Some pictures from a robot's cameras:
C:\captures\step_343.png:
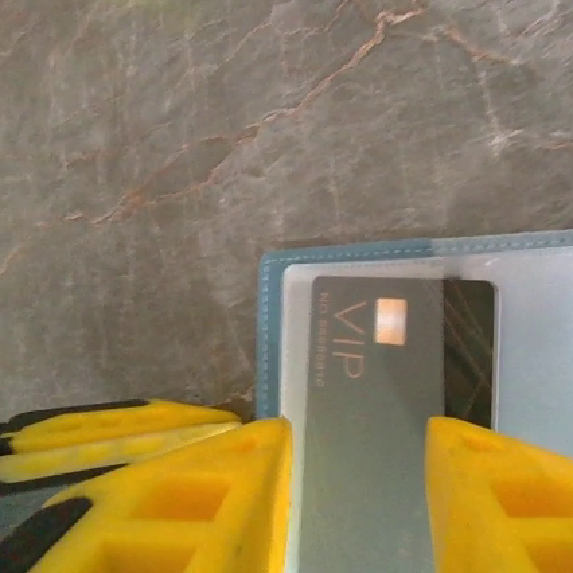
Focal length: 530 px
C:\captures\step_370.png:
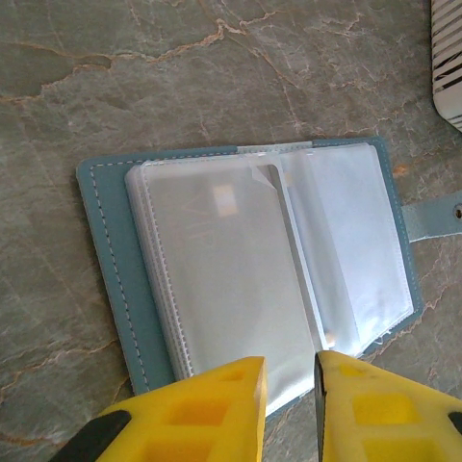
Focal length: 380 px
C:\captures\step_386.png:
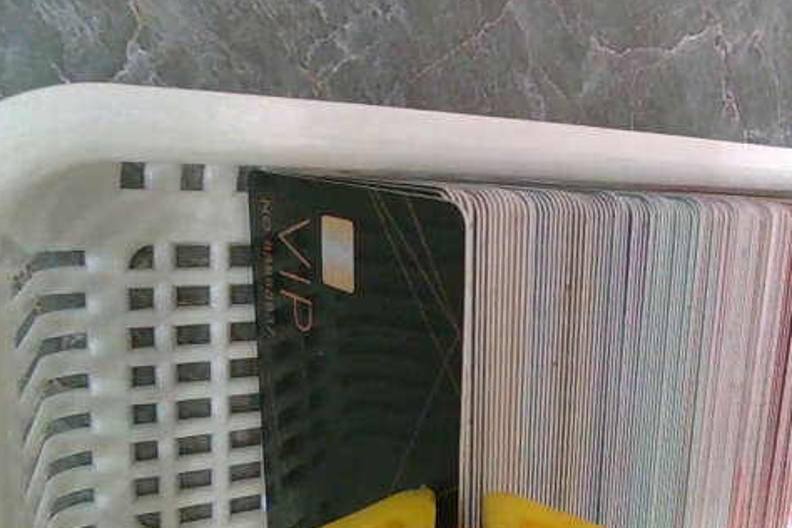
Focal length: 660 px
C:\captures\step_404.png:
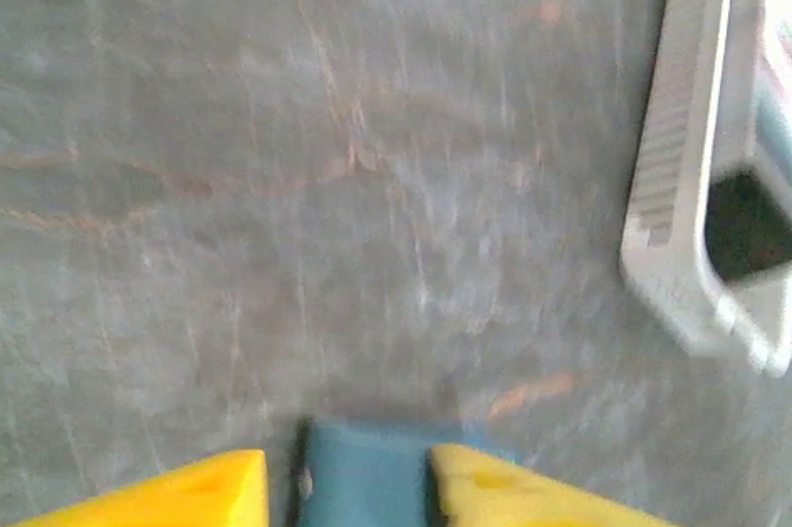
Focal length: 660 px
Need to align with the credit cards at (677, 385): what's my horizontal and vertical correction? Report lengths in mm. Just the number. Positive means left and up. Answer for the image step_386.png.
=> (-34, 10)
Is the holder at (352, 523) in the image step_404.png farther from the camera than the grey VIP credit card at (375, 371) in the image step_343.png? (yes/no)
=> yes
